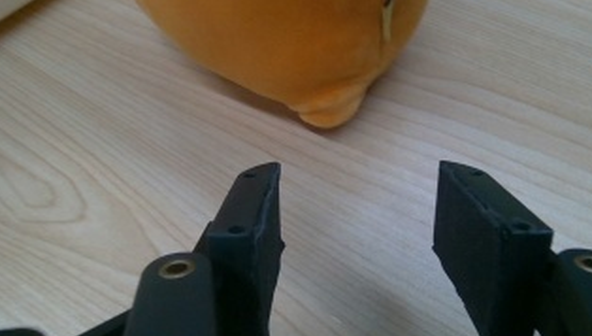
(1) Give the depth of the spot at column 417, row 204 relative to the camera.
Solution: 14.3 cm.
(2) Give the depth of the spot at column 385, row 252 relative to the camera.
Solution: 13.4 cm.
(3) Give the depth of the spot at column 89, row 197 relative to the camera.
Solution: 15.4 cm.
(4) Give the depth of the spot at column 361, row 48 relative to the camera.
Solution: 13.0 cm.
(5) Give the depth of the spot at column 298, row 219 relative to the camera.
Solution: 14.3 cm.
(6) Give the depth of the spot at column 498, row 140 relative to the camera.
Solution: 15.5 cm.
